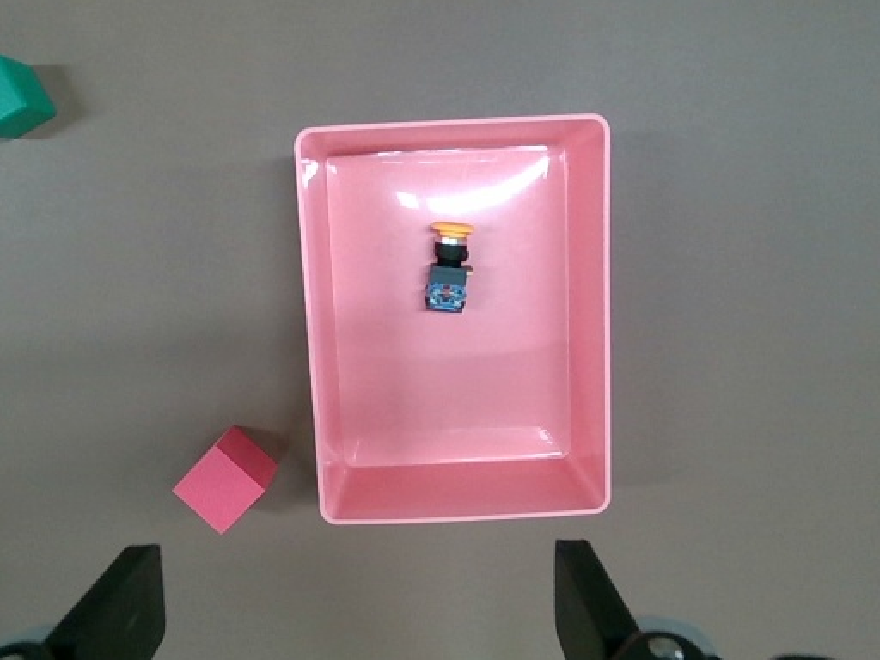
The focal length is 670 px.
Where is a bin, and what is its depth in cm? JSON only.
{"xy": [451, 499], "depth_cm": 57.2}
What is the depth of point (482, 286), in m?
0.616
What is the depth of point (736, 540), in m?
0.649
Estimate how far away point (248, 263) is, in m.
0.618
